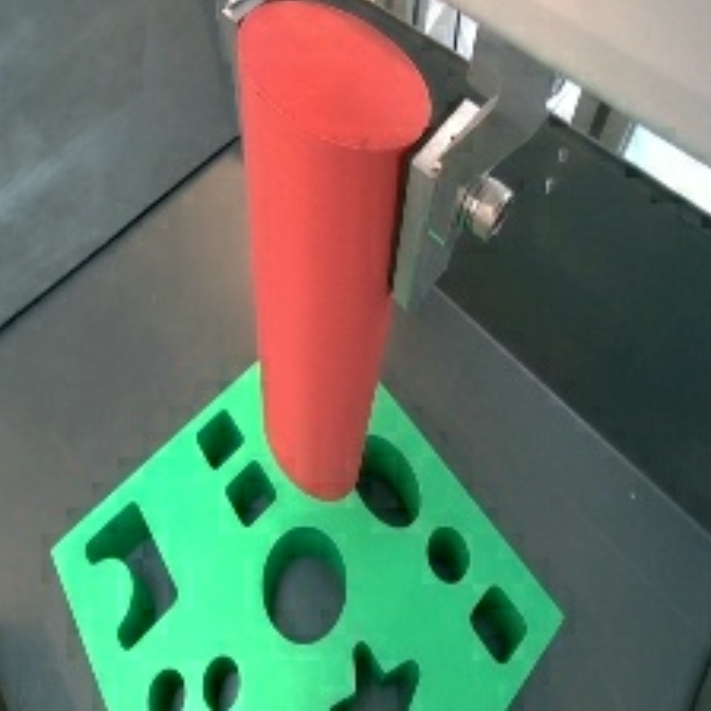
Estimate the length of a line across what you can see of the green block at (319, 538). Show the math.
Physical size ≈ 28.2 cm
Opposite edges: (65, 538), (499, 538)
Size in pixels = 499 - 65 = 434 px
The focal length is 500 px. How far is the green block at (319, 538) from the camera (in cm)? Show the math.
Depth = focal length · physical size / size in pixels = 500 · 28.2 / 434 = 32.5 cm
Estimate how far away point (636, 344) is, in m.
0.346
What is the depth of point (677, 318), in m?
0.320
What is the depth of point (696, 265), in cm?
30.0
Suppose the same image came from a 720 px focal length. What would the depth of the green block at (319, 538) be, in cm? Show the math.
Depth = focal length · physical size / size in pixels = 720 · 28.2 / 434 = 46.8 cm
